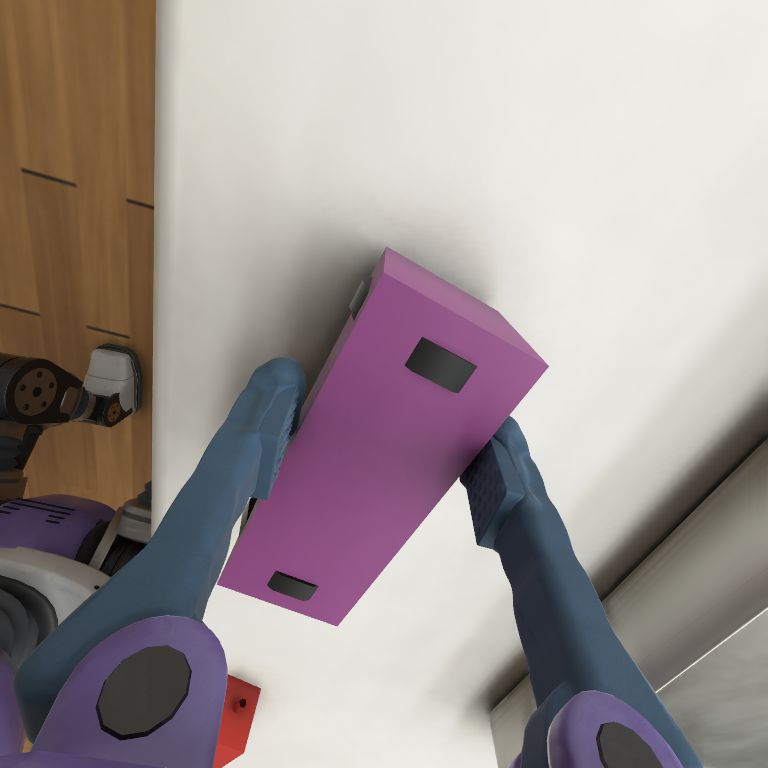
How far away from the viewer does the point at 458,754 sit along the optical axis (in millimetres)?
353

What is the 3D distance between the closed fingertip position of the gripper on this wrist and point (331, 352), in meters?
0.05

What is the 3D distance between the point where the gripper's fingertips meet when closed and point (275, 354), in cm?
7.4

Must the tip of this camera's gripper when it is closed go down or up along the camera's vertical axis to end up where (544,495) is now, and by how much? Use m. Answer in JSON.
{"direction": "down", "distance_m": 0.017}

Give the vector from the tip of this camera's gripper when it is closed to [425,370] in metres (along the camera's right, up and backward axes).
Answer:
(0.011, 0.018, 0.026)

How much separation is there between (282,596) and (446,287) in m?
0.14

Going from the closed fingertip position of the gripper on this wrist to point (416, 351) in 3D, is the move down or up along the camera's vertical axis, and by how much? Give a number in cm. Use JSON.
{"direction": "up", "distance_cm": 2.3}

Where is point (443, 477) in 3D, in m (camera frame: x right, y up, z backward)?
(0.020, -0.031, -0.127)

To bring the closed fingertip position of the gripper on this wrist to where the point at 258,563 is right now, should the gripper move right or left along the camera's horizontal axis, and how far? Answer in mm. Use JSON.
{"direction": "left", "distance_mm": 50}

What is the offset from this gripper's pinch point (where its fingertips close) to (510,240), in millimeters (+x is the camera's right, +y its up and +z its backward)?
(51, 73, -21)

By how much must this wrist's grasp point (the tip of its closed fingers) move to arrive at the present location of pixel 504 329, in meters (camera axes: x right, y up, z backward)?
(0.038, 0.032, 0.011)

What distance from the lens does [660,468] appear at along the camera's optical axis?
205 mm

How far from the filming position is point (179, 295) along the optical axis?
168 mm

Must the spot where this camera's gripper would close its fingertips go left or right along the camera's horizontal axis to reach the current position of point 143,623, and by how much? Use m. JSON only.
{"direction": "left", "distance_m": 0.033}

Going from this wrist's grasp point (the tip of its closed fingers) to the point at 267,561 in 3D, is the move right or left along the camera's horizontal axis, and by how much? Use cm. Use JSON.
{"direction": "left", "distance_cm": 4.6}

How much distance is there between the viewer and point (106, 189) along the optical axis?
83.6 cm

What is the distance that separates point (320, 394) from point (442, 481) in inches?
1.99

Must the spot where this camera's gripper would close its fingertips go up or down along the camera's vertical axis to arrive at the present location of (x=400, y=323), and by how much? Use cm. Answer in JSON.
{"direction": "up", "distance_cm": 3.0}

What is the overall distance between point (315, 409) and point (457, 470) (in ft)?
0.17

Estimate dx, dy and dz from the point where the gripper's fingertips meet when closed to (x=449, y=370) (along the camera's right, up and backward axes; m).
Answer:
(0.018, 0.018, 0.026)
